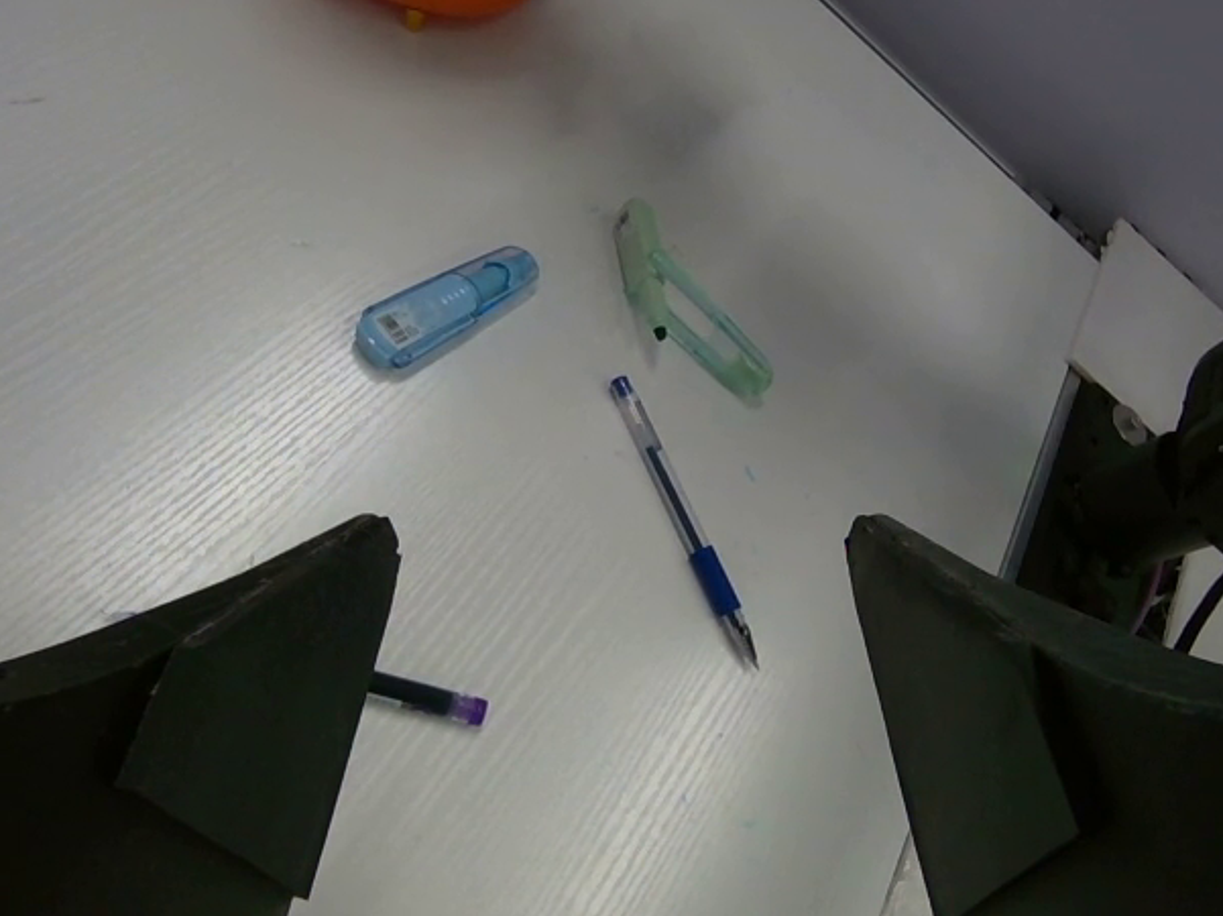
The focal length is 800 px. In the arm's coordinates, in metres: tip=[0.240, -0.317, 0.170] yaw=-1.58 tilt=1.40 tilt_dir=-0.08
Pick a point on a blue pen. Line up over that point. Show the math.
Blue pen: pixel (707, 564)
Where the gripper would land: (453, 686)
Offset right in the picture ≈ 0.099 m
Offset up in the picture ≈ 0.058 m
Picture right, in the arm's axes = (cos(yaw), sin(yaw)) = (cos(-1.58), sin(-1.58)) = (-0.009, -1.000)
Picture up, in the arm's axes = (-sin(yaw), cos(yaw)) = (1.000, -0.009)
Move = offset right * picture right + offset up * picture up = 0.099 * (-0.009, -1.000) + 0.058 * (1.000, -0.009) = (0.057, -0.100) m
Target = tip + move = (0.240, -0.317) + (0.057, -0.100) = (0.297, -0.417) m
Length of the move = sqrt(0.057^2 + (-0.100)^2) = 0.115 m
Lined up already (within 0.02 m)? 0.115 >= 0.02, so no
